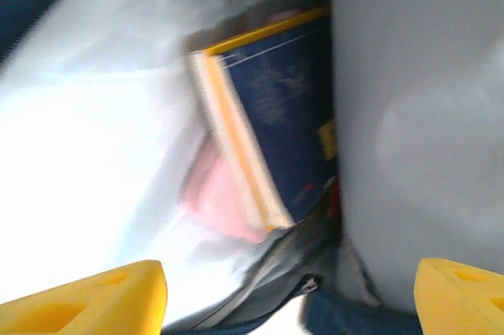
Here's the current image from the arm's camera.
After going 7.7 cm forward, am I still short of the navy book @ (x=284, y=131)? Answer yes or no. yes
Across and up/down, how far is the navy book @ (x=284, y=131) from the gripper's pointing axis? It's 0.3 cm to the left and 3.3 cm down.
